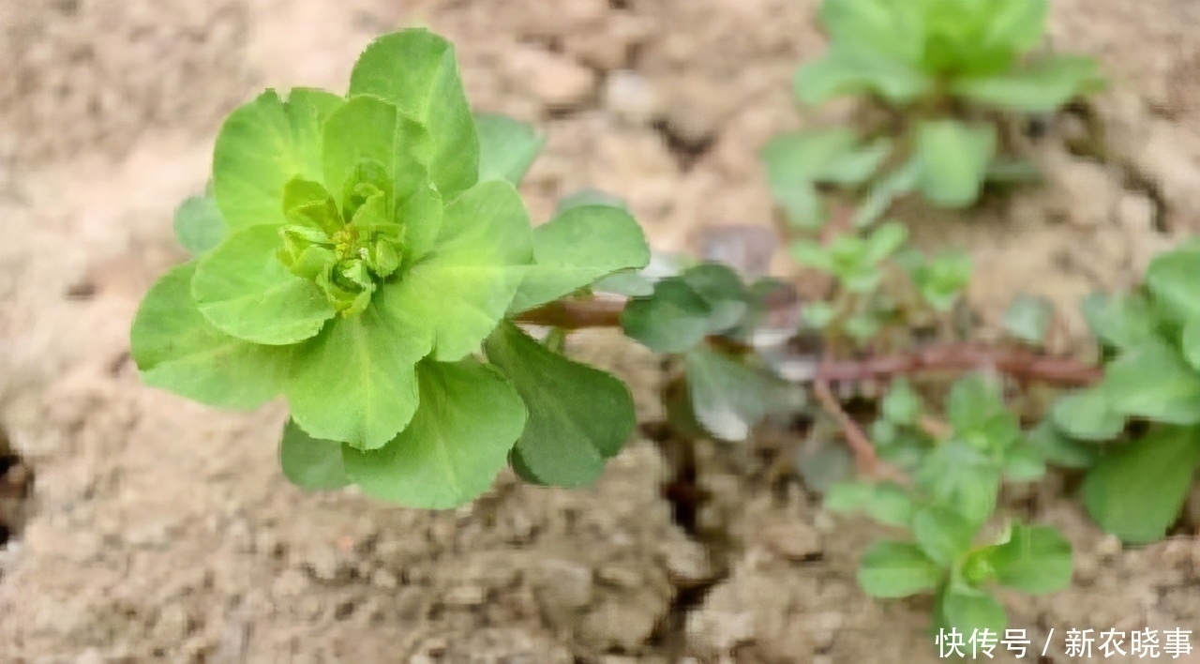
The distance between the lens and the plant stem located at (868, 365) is 209 millimeters.
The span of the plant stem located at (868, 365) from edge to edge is 3 millimeters.
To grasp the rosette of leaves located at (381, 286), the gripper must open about 55 millimeters.
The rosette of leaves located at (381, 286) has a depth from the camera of 158 millimeters.
